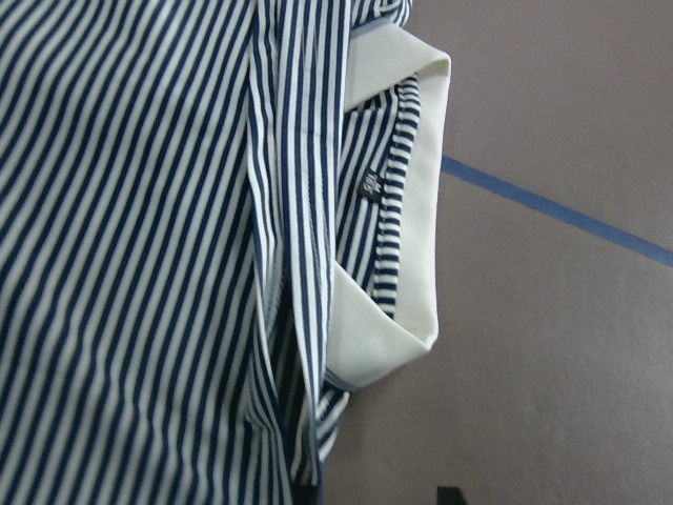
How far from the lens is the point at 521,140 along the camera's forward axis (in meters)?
0.286

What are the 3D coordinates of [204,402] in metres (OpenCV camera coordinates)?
(-0.051, 0.058, 0.185)

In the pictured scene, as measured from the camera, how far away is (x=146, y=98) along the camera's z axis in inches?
8.40

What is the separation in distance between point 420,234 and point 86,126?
0.506 ft

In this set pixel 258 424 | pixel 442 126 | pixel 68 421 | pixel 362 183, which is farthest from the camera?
pixel 442 126

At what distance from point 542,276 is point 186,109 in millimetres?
197

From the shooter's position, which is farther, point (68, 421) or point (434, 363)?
point (434, 363)

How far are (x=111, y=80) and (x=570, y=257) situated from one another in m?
0.247

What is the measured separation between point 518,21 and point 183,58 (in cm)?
22.2

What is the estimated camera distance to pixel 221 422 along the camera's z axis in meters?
0.185

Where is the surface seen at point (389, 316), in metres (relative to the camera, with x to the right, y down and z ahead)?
(0.023, 0.029, 0.213)

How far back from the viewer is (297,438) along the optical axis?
0.621 ft

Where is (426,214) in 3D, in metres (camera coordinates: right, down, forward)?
(0.044, -0.018, 0.240)

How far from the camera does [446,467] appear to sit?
0.210 m

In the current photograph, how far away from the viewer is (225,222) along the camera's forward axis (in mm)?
207

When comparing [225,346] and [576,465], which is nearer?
[225,346]

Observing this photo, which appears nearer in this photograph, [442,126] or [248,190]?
[248,190]

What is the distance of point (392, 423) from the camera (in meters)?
0.209

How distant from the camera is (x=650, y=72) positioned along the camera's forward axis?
0.348m

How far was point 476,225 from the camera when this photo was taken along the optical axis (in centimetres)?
25.7

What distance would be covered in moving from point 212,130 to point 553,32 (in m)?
0.248

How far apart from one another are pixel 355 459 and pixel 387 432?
18 mm

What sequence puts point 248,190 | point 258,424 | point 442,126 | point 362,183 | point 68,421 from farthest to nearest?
point 442,126 → point 362,183 → point 248,190 → point 258,424 → point 68,421
